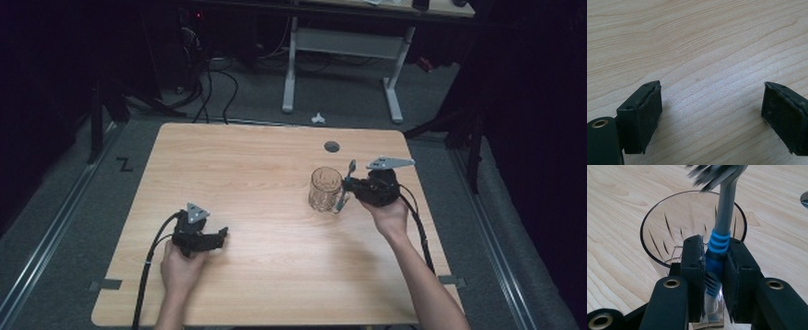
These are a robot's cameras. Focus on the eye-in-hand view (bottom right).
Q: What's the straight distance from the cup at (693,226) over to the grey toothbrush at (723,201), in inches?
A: 4.5 in.
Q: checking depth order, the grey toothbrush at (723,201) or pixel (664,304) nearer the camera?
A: Pixel (664,304).
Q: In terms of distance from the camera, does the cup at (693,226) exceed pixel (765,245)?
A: No.
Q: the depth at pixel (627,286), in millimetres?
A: 233 mm.
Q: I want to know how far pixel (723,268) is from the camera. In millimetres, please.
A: 96 mm.
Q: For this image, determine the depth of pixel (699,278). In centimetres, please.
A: 7.9 cm.
